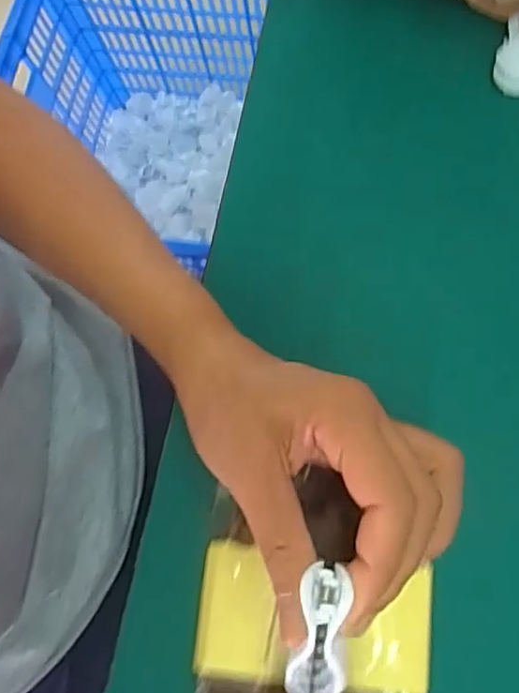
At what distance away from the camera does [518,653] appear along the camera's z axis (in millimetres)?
394

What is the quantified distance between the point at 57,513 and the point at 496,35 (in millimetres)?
423

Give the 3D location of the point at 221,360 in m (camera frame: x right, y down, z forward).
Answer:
(-0.015, 0.002, 0.275)

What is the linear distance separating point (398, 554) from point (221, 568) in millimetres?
115

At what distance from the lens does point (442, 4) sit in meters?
0.35

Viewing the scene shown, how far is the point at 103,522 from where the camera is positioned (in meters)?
0.44

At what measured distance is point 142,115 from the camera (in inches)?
43.39

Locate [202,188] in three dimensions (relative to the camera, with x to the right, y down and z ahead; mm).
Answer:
(-94, -281, 967)

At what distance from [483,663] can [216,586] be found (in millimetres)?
194

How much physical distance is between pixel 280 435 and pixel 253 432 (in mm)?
12

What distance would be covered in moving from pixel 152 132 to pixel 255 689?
97.3cm

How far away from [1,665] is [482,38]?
1.618ft

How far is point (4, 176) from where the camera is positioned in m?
0.33

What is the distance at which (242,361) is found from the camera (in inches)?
10.79

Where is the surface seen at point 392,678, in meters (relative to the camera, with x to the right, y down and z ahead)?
(0.064, 0.144, 0.303)

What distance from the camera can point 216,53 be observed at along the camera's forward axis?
0.96m

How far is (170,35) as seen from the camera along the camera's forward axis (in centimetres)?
92.0

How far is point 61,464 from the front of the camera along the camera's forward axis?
39.7cm
